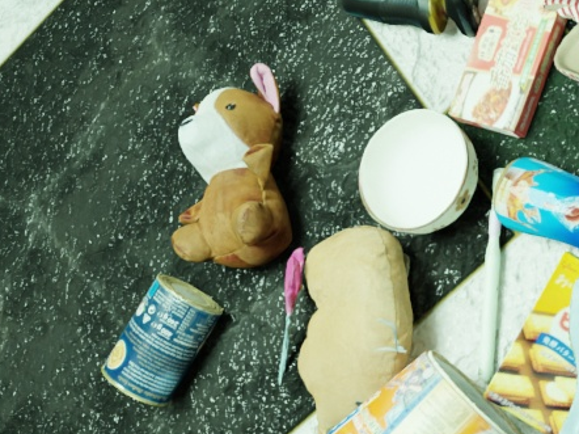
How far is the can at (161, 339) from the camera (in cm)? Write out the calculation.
Opposite edges: (194, 287), (127, 396)
Real size parallel to the image plane: about 12.8 cm
Size in pixels = sqrt((194 - 127)^2 + (396 - 287)^2) = 128 px
Focal length: about 1200 px
Depth = focal length * real size / size in pixels = 1200 * 12.8 / 128 = 120.0 cm
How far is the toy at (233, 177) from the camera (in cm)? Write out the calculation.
Opposite edges: (256, 63), (256, 267)
Real size parallel to the image plane: about 20.1 cm
Size in pixels = 267 - 63 = 204 px
Depth = focal length * real size / size in pixels = 1200 * 20.1 / 204 = 118.2 cm
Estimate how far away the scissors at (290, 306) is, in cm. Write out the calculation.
Opposite edges: (296, 248), (282, 383)
Real size parallel to the image plane: about 12.7 cm
Size in pixels = sqrt((296 - 282)^2 + (383 - 248)^2) = 136 px
Depth = focal length * real size / size in pixels = 1200 * 12.7 / 136 = 112.1 cm
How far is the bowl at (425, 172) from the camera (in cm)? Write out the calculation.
Opposite edges: (420, 108), (419, 234)
Real size parallel to the image plane: about 11.5 cm
Size in pixels = sqrt((420 - 419)^2 + (234 - 108)^2) = 126 px
Depth = focal length * real size / size in pixels = 1200 * 11.5 / 126 = 109.5 cm
